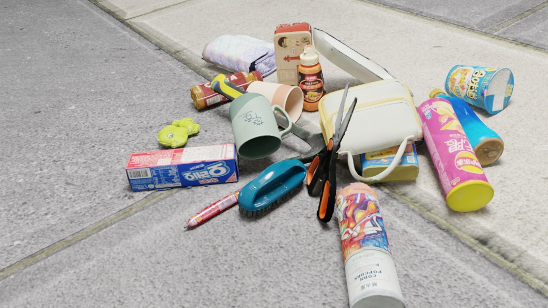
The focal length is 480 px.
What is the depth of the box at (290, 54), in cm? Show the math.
Opposite edges: (291, 24), (297, 85)
Actual size ≈ 14.4 cm
Apparent size = √((297 − 291)² + (85 − 24)²) = 61 px
Distance = focal length × actual size ÷ apparent size = 480 × 14.4 ÷ 61 = 113.3 cm
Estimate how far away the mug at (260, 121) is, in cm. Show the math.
Opposite edges: (257, 93), (257, 159)
Actual size ≈ 12.5 cm
Apparent size = 159 − 93 = 66 px
Distance = focal length × actual size ÷ apparent size = 480 × 12.5 ÷ 66 = 90.9 cm
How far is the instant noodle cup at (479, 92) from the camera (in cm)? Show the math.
Opposite edges: (445, 88), (513, 88)
Actual size ≈ 14.4 cm
Apparent size = 513 − 445 = 68 px
Distance = focal length × actual size ÷ apparent size = 480 × 14.4 ÷ 68 = 101.6 cm
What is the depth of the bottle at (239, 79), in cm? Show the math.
Opposite edges: (192, 100), (262, 77)
Actual size ≈ 17.7 cm
Apparent size = √((262 − 192)² + (100 − 77)²) = 74 px
Distance = focal length × actual size ÷ apparent size = 480 × 17.7 ÷ 74 = 114.8 cm
